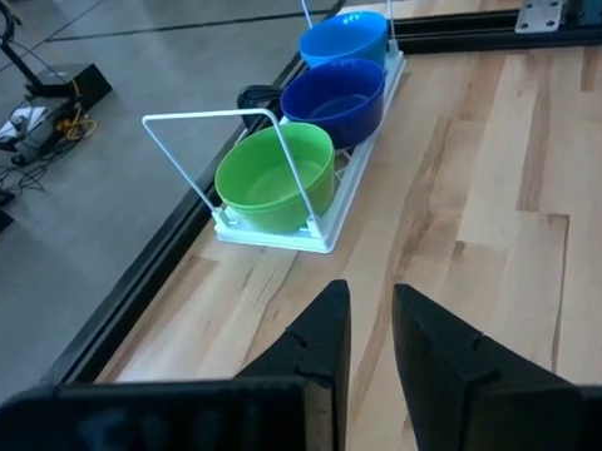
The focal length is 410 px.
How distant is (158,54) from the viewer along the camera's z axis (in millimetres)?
3371

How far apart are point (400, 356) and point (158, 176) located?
2.279 m

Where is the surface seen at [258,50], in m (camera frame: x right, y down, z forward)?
(-0.288, -1.229, 2.893)

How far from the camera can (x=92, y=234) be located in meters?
2.062

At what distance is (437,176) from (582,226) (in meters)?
0.139

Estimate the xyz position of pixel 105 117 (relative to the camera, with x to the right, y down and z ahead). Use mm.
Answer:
(-1318, -738, 2885)

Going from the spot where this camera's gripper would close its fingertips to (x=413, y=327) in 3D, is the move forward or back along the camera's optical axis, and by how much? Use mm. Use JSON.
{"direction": "back", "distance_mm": 26}

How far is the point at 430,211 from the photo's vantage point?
378 millimetres

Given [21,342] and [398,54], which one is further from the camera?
[21,342]

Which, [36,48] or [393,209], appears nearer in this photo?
[393,209]

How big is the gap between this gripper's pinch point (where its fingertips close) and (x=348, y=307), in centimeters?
2.1

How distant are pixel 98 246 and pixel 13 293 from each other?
0.417m

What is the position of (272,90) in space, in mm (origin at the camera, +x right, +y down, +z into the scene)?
(-37, -183, 559)

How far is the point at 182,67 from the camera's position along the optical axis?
3.095m

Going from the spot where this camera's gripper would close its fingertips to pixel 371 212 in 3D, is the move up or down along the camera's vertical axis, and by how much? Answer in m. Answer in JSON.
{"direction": "up", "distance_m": 0.033}

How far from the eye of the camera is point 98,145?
264.9 cm

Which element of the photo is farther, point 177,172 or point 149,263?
point 177,172

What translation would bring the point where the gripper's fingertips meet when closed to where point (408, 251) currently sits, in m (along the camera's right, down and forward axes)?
(0.076, 0.003, 0.249)

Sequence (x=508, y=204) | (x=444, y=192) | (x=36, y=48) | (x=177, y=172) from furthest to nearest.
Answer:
(x=36, y=48) → (x=177, y=172) → (x=444, y=192) → (x=508, y=204)

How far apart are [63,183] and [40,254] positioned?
557mm

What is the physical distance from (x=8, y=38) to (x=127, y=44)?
1.240 metres

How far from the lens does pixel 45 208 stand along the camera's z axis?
2345mm

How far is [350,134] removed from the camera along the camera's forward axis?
44.1cm

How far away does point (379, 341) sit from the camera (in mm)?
312

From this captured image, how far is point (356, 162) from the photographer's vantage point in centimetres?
44.3

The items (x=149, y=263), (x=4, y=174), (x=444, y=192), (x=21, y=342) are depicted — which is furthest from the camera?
(x=4, y=174)

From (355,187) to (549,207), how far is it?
0.186m
